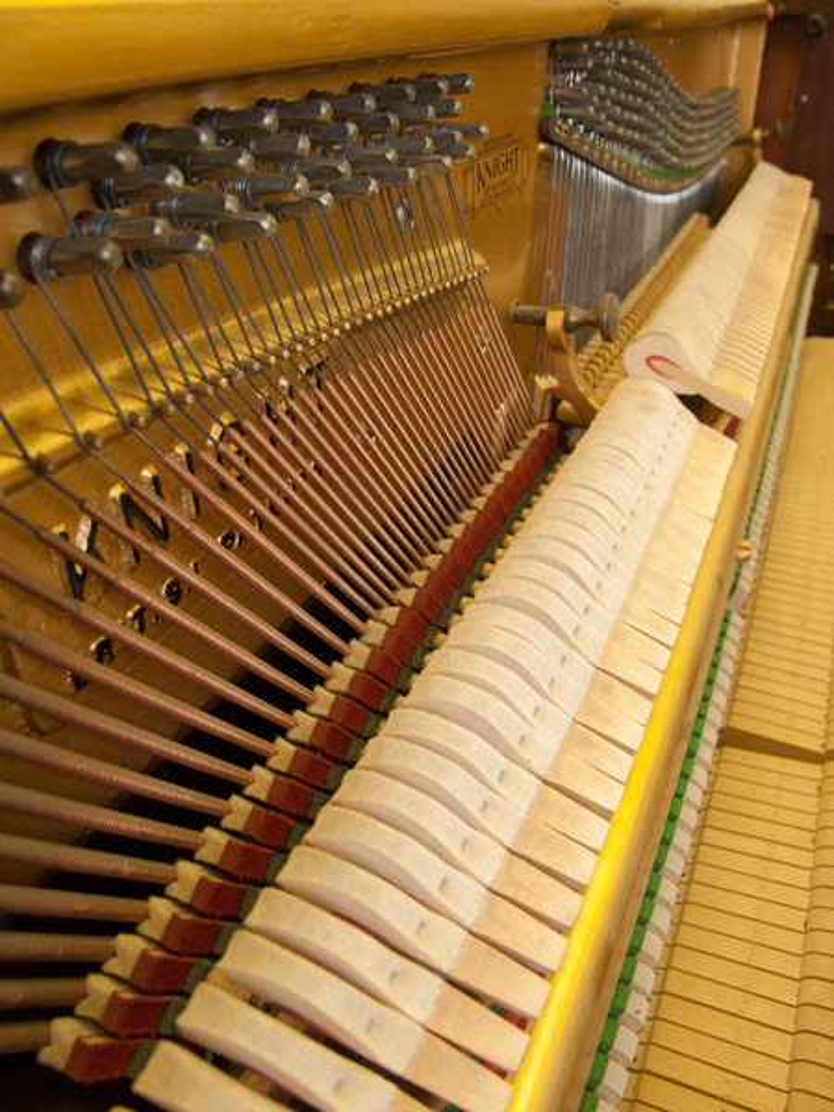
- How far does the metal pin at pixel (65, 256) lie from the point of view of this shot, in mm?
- About 355 mm.
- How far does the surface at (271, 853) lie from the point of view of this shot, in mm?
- About 410 mm.
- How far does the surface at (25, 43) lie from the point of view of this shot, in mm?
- About 315 mm.
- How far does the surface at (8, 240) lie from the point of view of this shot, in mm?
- About 363 mm.
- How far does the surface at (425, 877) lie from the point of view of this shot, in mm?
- About 365 mm.
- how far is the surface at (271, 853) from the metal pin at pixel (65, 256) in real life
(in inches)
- Straight line: 6.8 in.
